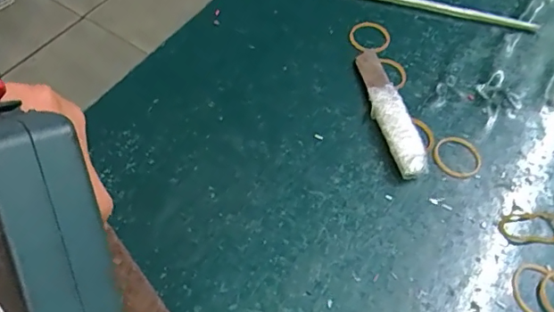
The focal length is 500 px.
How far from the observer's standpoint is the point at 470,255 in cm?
27.4

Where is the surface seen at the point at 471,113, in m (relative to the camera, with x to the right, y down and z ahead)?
(0.126, -0.028, 0.324)

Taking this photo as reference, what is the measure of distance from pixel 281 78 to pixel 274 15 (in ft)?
0.212

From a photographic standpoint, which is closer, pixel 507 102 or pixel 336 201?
pixel 336 201

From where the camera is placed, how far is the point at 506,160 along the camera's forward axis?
0.302 m

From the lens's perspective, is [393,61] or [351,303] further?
[393,61]

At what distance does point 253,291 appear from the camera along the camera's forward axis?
25.8cm

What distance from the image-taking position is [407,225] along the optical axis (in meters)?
0.282

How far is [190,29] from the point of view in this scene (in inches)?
14.46

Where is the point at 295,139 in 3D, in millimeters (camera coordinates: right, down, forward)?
(12, -10, 312)

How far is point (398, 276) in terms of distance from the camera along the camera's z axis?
0.266 metres

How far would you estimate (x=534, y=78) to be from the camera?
0.334 m

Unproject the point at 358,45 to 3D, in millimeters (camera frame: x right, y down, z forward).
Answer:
(59, -81, 360)

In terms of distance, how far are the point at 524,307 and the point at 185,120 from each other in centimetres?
21.6

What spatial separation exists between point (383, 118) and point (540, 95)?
109 millimetres

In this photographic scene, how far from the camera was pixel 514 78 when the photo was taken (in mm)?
335

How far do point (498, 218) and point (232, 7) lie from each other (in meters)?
0.237

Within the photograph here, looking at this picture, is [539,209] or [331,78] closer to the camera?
[539,209]

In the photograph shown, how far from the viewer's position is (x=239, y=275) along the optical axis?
26.2cm

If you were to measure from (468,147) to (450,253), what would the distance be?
72 mm

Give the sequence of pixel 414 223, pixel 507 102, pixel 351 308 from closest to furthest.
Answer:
pixel 351 308
pixel 414 223
pixel 507 102

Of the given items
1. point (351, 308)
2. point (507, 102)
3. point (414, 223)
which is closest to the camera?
point (351, 308)

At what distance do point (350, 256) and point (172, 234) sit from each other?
0.315ft
